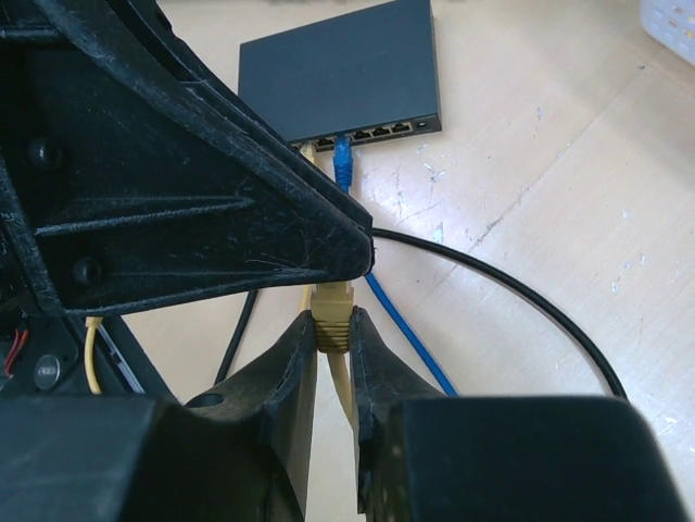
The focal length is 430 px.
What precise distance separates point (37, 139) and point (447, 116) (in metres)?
0.27

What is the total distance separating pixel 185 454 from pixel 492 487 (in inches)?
1.06

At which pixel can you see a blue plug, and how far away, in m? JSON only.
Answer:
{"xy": [343, 163], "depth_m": 0.308}

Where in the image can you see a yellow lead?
[307, 152]

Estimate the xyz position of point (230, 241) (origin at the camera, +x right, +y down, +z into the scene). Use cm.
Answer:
(-3.1, -0.6, 11.1)

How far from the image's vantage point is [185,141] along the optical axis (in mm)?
98

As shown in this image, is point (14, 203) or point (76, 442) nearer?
point (76, 442)

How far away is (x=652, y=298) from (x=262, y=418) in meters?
0.26

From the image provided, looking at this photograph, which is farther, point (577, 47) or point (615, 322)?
point (577, 47)

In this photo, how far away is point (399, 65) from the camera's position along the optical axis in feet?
0.99

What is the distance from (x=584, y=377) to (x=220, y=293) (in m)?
0.23

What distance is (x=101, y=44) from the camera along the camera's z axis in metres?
0.08

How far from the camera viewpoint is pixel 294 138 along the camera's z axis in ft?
1.04

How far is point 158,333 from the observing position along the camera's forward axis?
35.4 cm

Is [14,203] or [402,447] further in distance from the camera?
[14,203]

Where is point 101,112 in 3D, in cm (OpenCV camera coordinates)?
(-5.5, -3.3, 9.3)

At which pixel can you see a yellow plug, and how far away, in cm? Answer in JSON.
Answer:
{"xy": [331, 296], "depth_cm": 13.7}

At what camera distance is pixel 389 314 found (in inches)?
11.41

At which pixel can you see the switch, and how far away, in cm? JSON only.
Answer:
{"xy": [348, 76], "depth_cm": 31.4}

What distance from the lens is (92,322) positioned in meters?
0.38

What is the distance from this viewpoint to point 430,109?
0.29 meters
